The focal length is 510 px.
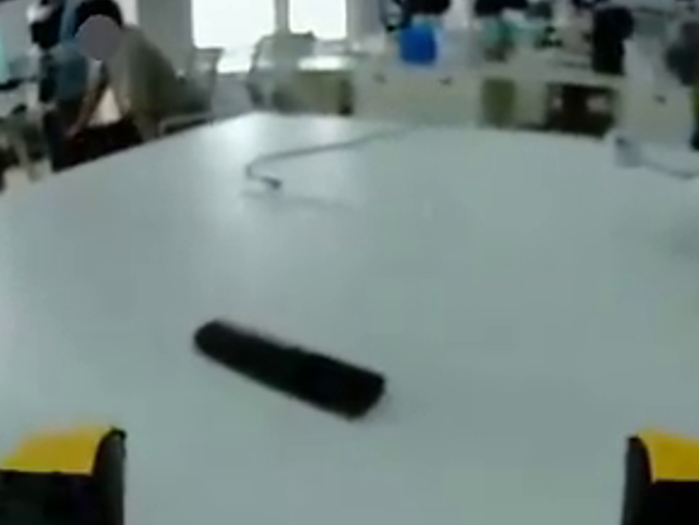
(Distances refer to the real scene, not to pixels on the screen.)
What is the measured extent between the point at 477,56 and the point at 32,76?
2.60 metres

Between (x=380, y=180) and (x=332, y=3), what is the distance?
4948mm

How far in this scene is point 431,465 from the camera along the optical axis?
0.27m

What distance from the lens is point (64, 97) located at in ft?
6.93

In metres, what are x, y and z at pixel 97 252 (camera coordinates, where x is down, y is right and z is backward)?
(-0.004, -0.288, -0.540)

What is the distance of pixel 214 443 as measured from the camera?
29.1cm

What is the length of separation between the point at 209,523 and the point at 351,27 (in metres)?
5.39

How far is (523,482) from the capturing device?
0.25 metres

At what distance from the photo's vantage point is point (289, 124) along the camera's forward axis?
123.0 centimetres

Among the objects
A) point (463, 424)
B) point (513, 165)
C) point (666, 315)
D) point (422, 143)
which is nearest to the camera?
point (463, 424)

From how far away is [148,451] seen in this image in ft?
0.92

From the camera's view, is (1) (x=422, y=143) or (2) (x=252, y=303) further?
(1) (x=422, y=143)

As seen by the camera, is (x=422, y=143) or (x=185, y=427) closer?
(x=185, y=427)

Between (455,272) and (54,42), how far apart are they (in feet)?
7.90

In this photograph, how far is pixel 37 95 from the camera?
6.223 feet

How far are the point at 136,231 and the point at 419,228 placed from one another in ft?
1.14

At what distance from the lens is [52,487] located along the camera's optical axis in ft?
0.24

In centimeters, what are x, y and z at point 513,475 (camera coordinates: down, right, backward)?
(12.1, 8.9, -25.9)

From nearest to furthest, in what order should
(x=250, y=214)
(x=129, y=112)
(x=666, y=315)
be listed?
(x=666, y=315) → (x=250, y=214) → (x=129, y=112)

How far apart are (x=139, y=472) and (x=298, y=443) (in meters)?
0.10

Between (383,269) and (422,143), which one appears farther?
(422,143)

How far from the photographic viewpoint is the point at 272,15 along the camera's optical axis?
4.82m

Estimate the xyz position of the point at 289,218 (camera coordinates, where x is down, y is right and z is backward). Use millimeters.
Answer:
(-53, -75, -630)
